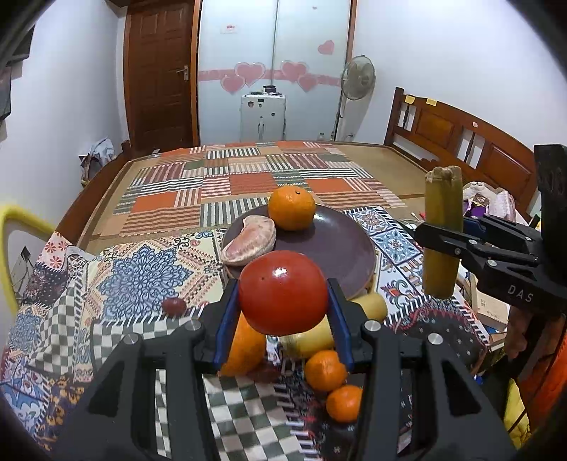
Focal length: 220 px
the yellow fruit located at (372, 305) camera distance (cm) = 18.9
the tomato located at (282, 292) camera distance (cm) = 9.3
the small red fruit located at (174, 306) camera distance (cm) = 20.0
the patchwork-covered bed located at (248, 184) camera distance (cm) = 82.1
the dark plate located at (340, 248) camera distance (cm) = 28.7
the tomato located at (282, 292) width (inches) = 1.7
